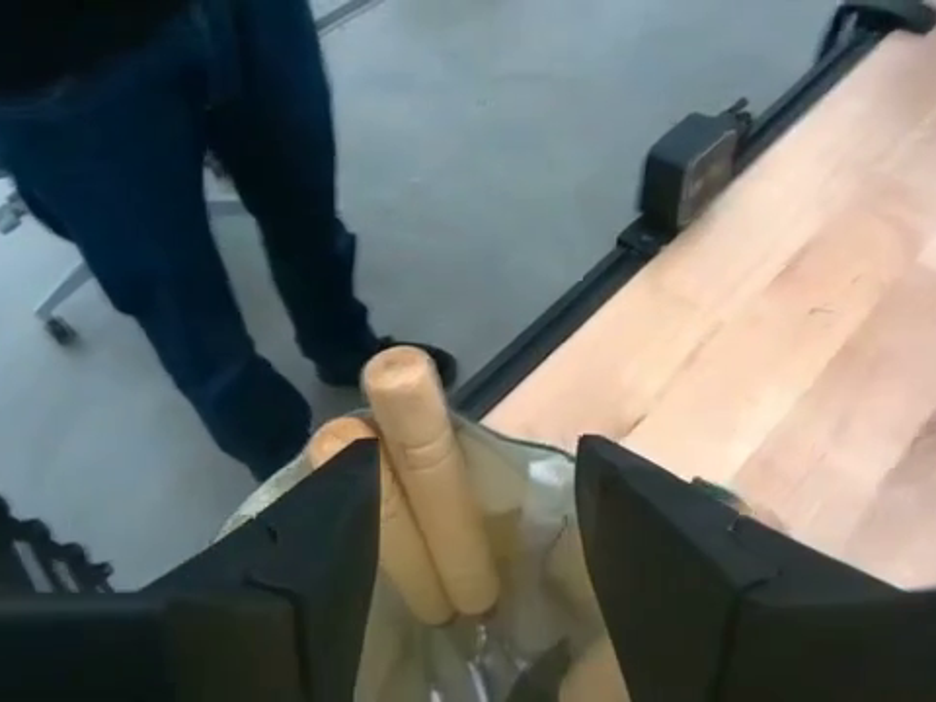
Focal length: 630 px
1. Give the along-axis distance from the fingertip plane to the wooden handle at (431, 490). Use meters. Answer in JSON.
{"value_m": 0.028}
